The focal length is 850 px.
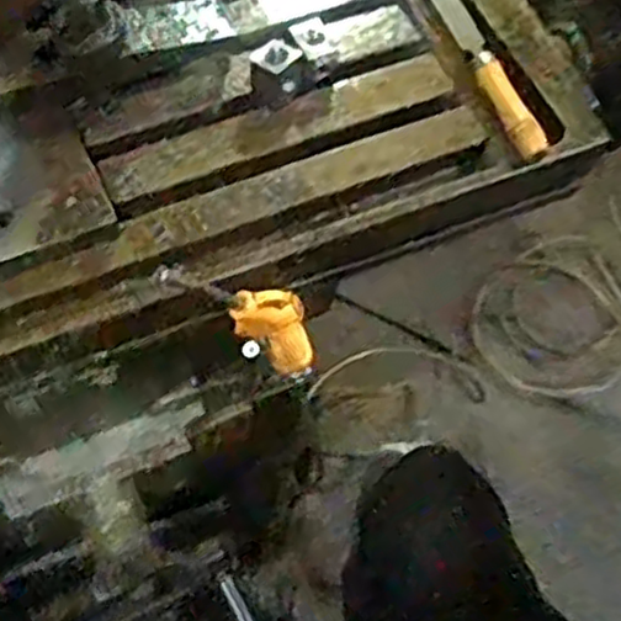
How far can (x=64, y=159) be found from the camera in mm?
531

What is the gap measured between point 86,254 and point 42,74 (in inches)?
5.02

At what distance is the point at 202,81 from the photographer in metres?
0.588

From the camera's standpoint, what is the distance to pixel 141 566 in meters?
0.628

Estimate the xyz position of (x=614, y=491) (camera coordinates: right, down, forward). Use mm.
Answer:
(484, 298, 1465)

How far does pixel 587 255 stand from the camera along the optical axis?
1.564 m

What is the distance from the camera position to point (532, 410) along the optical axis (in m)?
1.487

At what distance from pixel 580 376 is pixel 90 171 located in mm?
1161

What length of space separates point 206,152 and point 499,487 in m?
1.028

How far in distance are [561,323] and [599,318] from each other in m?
0.062

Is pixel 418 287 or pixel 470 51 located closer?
pixel 470 51

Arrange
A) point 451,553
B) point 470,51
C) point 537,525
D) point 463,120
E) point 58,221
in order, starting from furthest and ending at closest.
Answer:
point 537,525 → point 451,553 → point 470,51 → point 463,120 → point 58,221

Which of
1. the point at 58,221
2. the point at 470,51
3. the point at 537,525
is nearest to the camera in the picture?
the point at 58,221

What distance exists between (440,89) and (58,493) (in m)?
0.395

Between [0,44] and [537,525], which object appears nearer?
[0,44]

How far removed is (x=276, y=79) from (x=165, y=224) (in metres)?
0.129

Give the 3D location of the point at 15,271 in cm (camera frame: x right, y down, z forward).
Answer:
(-17.8, -2.4, 49.9)

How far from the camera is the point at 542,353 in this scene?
1520 mm

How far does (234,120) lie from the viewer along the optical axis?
58.0 cm

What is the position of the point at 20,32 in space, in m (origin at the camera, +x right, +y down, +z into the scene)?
(-0.184, -0.175, 0.535)

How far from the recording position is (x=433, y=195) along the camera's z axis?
57.9 centimetres

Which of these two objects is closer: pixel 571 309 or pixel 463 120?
pixel 463 120

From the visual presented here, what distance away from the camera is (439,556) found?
71.3cm
